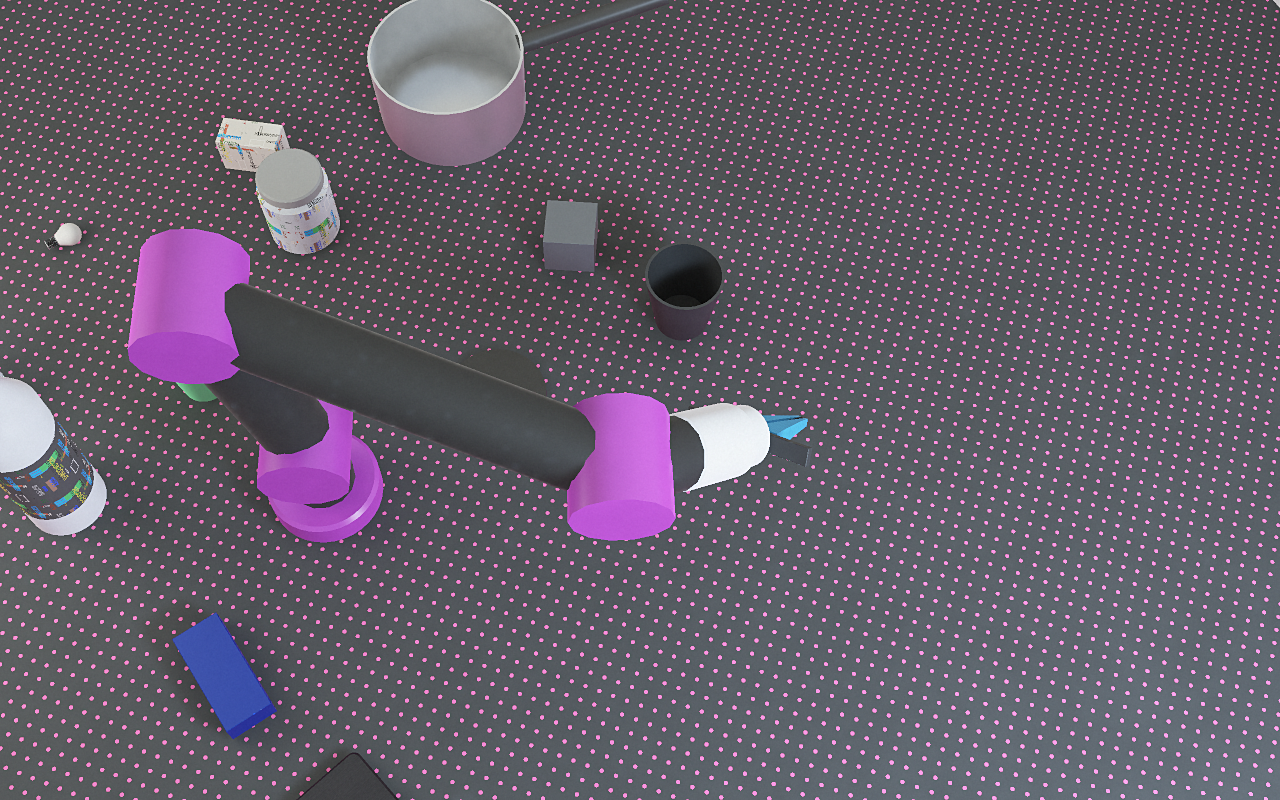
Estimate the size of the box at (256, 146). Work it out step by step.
True size ~ 7.3 cm
Endpoints: (215, 141), (280, 149)
Apparent size = sqrt((280 - 215)**2 + (149 - 141)**2) = 65 px
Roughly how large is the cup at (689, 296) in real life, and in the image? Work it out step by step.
True size ~ 9.8 cm
Endpoints: (676, 242), (699, 334)
Apparent size = sqrt((699 - 676)**2 + (334 - 242)**2) = 95 px
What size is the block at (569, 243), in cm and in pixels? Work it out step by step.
True size ~ 7.1 cm
Endpoints: (568, 269), (572, 202)
Apparent size = sqrt((572 - 568)**2 + (269 - 202)**2) = 67 px
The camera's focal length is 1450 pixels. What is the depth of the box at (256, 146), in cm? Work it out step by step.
Depth = focal length * true size / apparent size = 1450 * 7.3 / 65 = 162.8 cm
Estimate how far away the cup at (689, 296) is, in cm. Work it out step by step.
Depth = focal length * true size / apparent size = 1450 * 9.8 / 95 = 149.6 cm
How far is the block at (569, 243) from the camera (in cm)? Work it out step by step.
Depth = focal length * true size / apparent size = 1450 * 7.1 / 67 = 153.7 cm
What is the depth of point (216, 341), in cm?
108.2
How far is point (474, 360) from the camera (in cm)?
151.3
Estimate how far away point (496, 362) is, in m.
1.513
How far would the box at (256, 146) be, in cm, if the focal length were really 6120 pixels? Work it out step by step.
Depth = focal length * true size / apparent size = 6120 * 7.3 / 65 = 687.3 cm
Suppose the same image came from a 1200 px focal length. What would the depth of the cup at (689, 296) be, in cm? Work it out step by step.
Depth = focal length * true size / apparent size = 1200 * 9.8 / 95 = 123.8 cm
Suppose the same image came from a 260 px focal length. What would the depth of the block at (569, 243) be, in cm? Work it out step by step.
Depth = focal length * true size / apparent size = 260 * 7.1 / 67 = 27.6 cm
